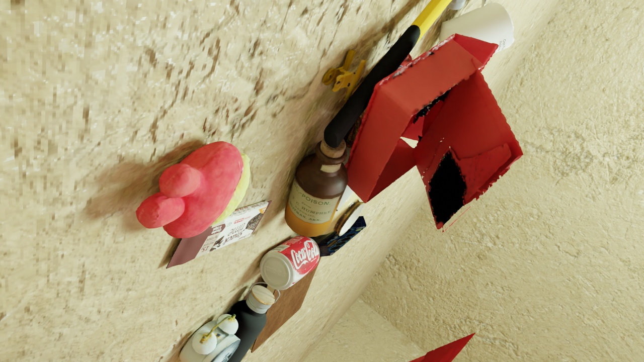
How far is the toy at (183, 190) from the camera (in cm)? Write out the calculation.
Edge pixels: (229, 143), (167, 233)
Physical size: about 9.0 cm
Size in pixels = sqrt((229 - 167)^2 + (233 - 143)^2) = 109 px
Focal length: about 460 px
Depth = focal length * physical size / size in pixels = 460 * 9.0 / 109 = 38.0 cm
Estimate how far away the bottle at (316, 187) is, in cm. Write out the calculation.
Edge pixels: (343, 139), (314, 237)
Physical size: about 13.3 cm
Size in pixels = sqrt((343 - 314)^2 + (237 - 139)^2) = 102 px
Depth = focal length * physical size / size in pixels = 460 * 13.3 / 102 = 60.0 cm
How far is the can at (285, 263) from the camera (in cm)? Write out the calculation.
Edge pixels: (262, 279), (317, 245)
Physical size: about 10.6 cm
Size in pixels = sqrt((317 - 262)^2 + (279 - 245)^2) = 65 px
Depth = focal length * physical size / size in pixels = 460 * 10.6 / 65 = 75.0 cm
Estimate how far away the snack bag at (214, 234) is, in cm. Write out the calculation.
Edge pixels: (170, 259), (265, 211)
Physical size: about 11.9 cm
Size in pixels = sqrt((265 - 170)^2 + (259 - 211)^2) = 106 px
Depth = focal length * physical size / size in pixels = 460 * 11.9 / 106 = 51.6 cm
